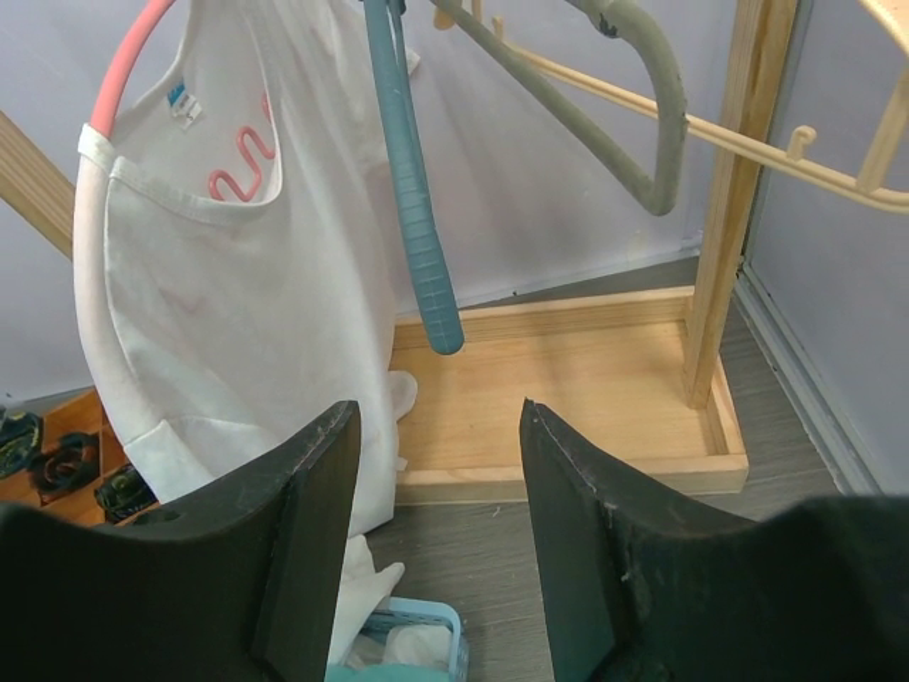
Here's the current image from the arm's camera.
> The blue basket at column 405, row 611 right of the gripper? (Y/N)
N
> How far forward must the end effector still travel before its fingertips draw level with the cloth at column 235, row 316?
around 17.0 cm
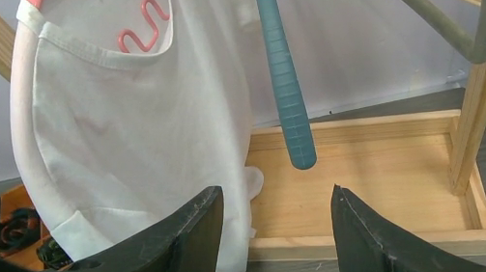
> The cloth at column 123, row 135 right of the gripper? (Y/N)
N
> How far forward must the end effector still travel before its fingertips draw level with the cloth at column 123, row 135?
around 16.2 cm
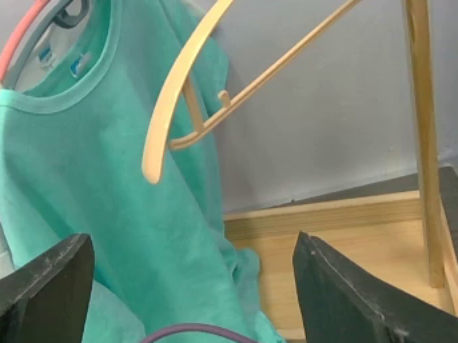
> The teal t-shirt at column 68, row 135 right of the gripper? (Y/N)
N
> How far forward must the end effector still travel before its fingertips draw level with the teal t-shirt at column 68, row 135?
around 25.3 cm
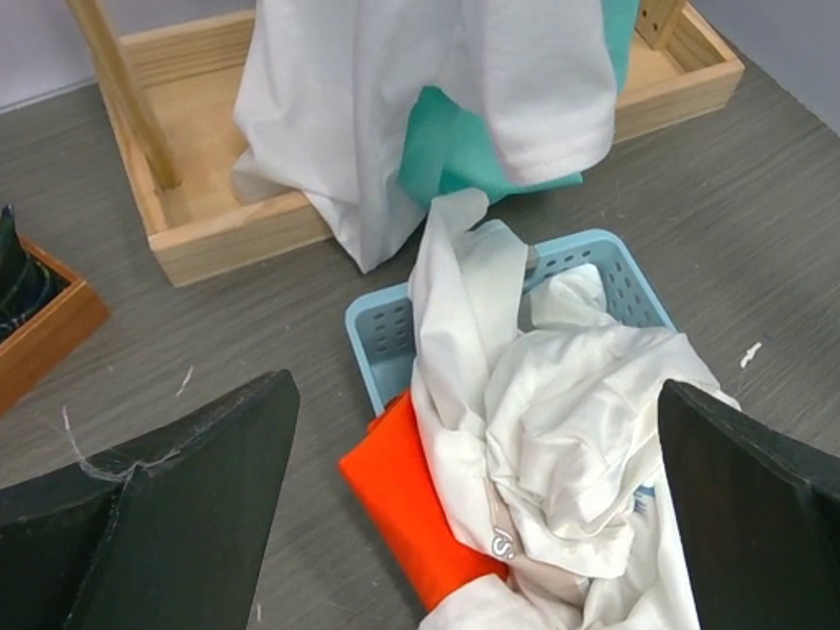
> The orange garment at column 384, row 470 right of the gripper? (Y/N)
N
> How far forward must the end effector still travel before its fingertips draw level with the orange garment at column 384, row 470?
around 7.5 cm
